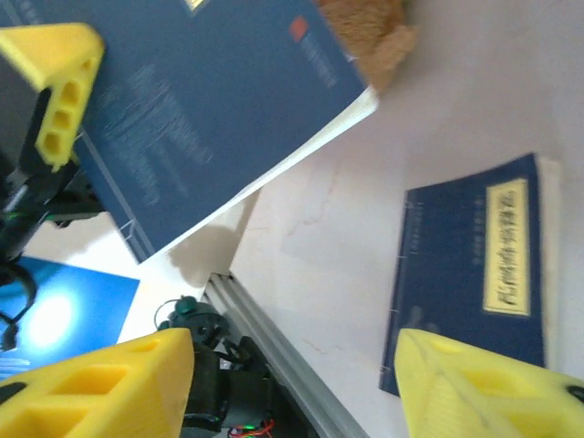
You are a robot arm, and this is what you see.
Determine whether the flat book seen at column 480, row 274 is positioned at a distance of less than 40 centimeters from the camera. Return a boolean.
True
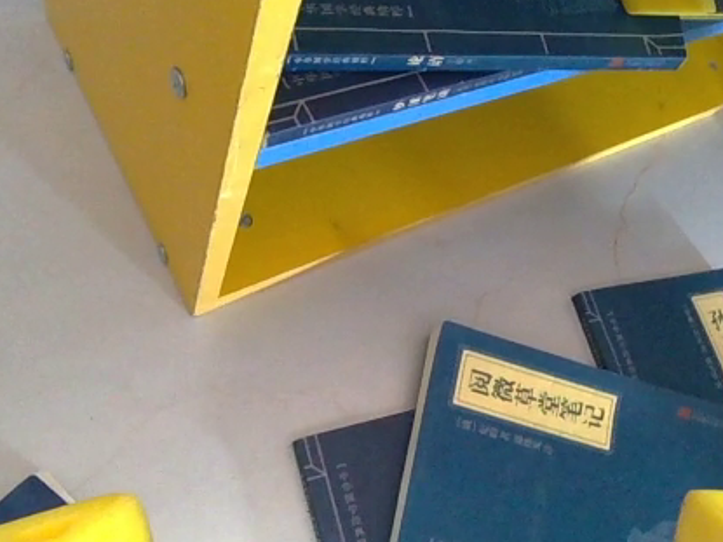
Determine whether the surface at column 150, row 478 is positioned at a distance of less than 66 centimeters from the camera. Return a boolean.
True
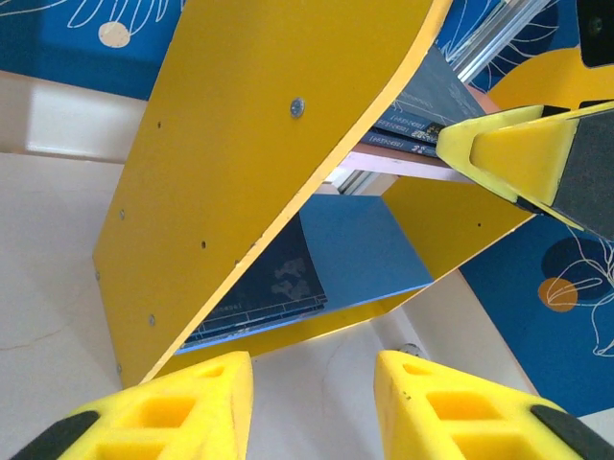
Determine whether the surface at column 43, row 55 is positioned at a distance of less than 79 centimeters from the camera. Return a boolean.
True
